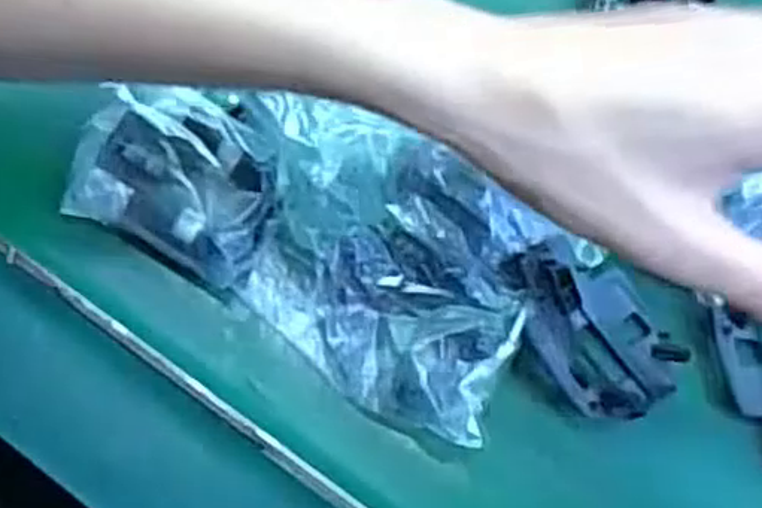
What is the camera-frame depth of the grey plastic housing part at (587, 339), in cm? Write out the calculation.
Edge pixels: (515, 255), (648, 411)
Actual size parallel to the image plane ≈ 7.4 cm
Size in pixels = √((648 - 515)² + (411 - 255)²) = 205 px
Focal length ≈ 990 px
Depth = focal length × actual size / size in pixels = 990 × 7.4 / 205 = 35.7 cm
